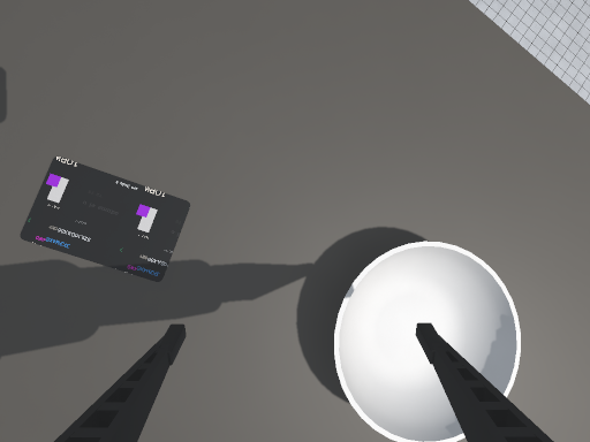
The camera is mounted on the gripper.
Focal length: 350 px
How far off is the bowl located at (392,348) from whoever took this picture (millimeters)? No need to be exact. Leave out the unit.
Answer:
231
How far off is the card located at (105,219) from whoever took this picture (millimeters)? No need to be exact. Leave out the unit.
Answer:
213
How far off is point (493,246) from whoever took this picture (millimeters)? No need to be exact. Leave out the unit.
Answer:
252
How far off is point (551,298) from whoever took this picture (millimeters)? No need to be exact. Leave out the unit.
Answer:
256
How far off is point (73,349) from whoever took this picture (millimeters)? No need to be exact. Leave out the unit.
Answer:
205
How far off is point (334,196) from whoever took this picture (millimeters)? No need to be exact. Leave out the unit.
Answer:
237
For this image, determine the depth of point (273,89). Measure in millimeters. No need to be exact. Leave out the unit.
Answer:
236
